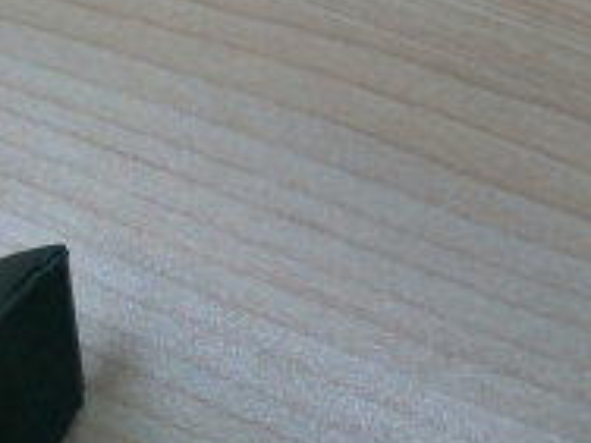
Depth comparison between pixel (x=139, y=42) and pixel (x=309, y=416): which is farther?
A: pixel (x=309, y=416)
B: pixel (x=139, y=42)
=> B
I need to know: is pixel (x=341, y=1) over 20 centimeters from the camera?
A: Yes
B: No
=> B
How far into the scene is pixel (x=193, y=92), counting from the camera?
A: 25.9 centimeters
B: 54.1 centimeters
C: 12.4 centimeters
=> C
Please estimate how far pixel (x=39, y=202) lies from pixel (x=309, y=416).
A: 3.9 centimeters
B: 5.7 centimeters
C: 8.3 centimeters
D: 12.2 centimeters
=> B
